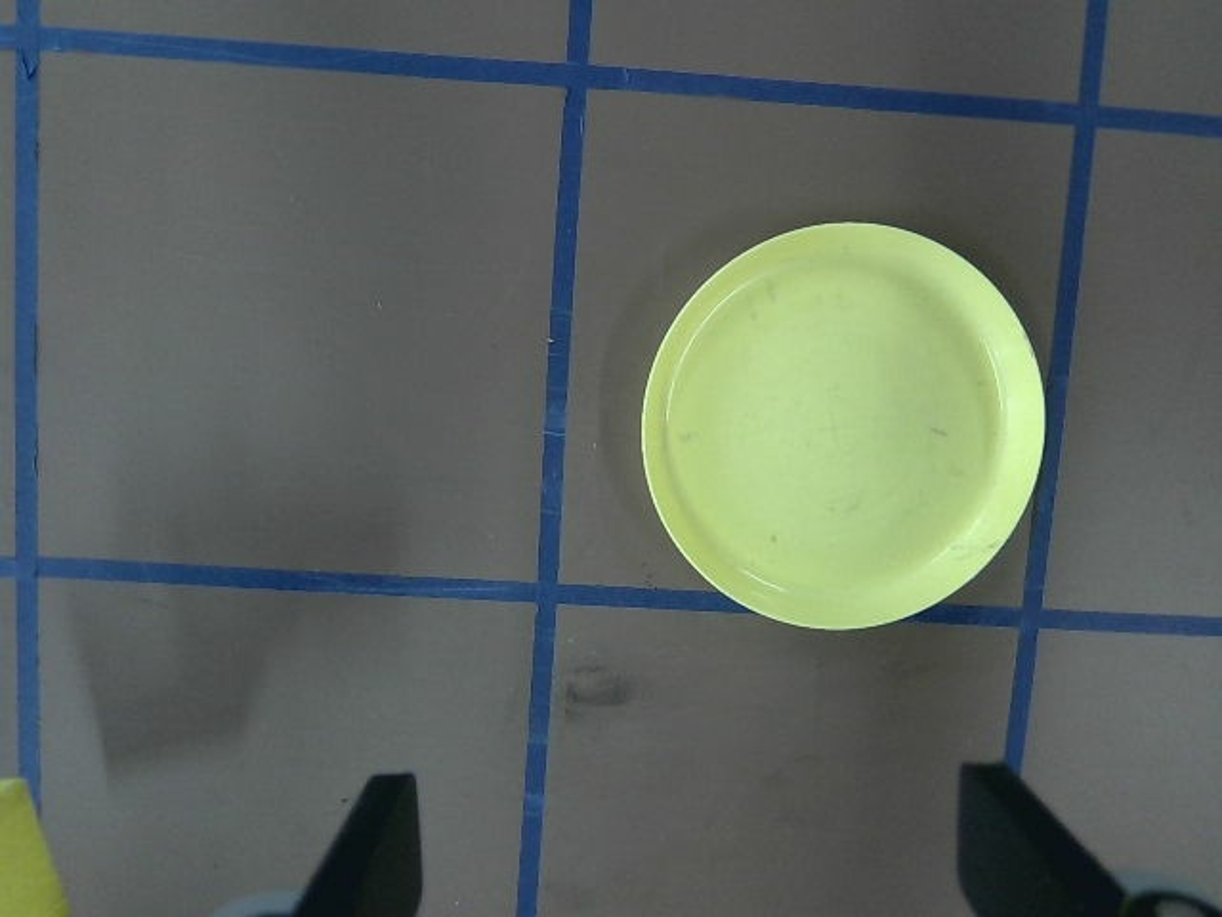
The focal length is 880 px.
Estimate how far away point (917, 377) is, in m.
0.41
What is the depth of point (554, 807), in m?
0.44
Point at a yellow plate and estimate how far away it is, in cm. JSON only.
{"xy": [842, 419], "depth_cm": 41.7}
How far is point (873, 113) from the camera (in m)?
0.40
